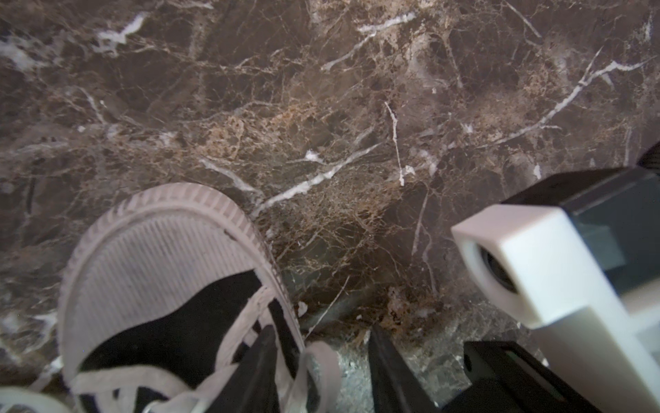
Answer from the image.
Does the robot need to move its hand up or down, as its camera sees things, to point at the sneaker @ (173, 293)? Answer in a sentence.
To point straight at the sneaker @ (173, 293), the robot's hand shifts in its camera picture up.

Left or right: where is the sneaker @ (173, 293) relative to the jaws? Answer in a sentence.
Compared with the jaws, the sneaker @ (173, 293) is off to the left.

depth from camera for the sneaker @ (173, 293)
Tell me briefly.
The sneaker @ (173, 293) lies at roughly 3.7 inches from the camera.

